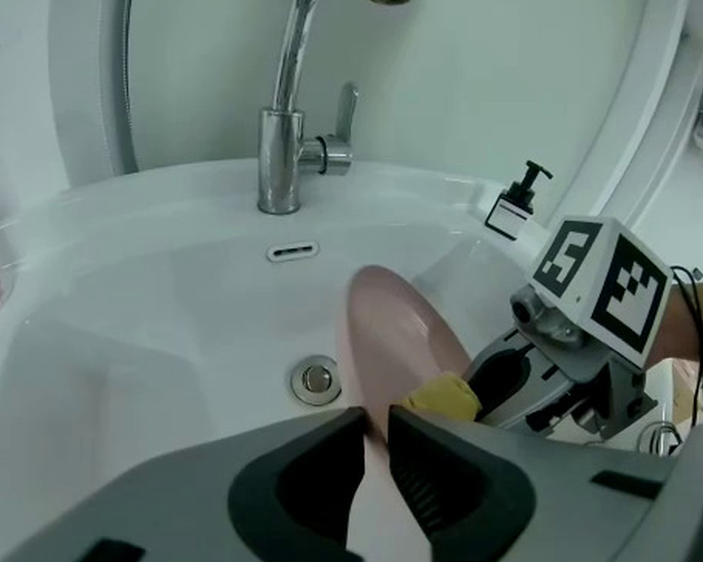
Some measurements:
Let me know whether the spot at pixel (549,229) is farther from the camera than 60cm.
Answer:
yes
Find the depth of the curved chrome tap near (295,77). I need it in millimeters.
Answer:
The depth is 170mm.
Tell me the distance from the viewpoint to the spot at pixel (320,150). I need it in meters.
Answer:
0.230m or so.
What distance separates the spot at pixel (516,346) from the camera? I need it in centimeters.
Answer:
Maybe 15.3cm.
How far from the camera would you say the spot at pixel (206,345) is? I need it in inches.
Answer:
I'd estimate 9.6in.
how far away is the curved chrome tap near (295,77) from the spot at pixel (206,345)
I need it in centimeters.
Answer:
They're about 28.7cm apart.
